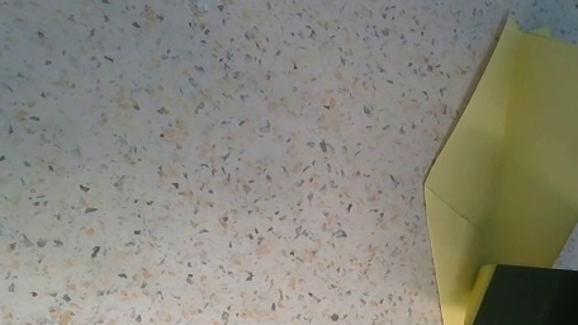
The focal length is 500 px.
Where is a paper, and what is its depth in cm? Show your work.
Position in the image: (553, 109)
Edge pixels: (439, 154), (571, 230)
Span in pixels = √((571 − 439)² + (230 − 154)²) = 152 px
Physical span ≈ 7.1 cm
Distance from the camera = focal length × physical span ÷ span in pixels = 500 × 7.1 ÷ 152 = 23.4 cm
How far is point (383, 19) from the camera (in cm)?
21.3
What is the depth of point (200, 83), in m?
0.180
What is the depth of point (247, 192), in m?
0.192
